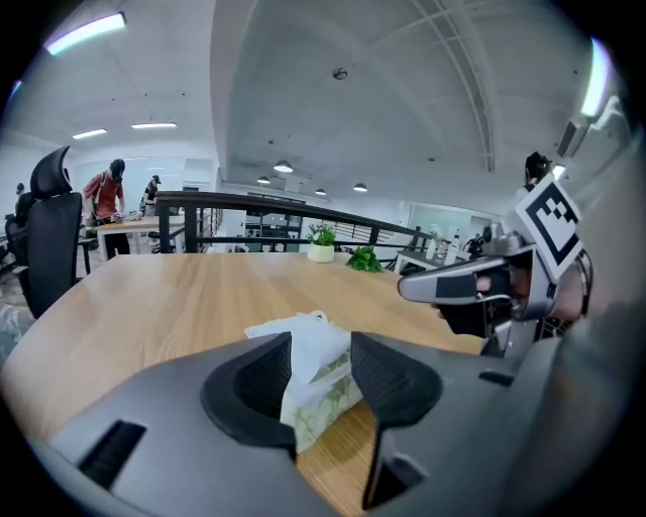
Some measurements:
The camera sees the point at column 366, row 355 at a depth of 0.084 meters.
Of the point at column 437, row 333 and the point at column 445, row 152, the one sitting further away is the point at column 445, row 152.
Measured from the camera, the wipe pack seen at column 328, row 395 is 0.101 meters away.
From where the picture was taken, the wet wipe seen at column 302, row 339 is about 0.163 meters away.
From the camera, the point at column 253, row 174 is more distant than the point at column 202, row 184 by 1.372 meters.
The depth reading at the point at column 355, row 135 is 3.355 meters.
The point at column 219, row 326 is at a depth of 0.227 meters.
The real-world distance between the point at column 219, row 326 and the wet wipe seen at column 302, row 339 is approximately 0.174 meters.
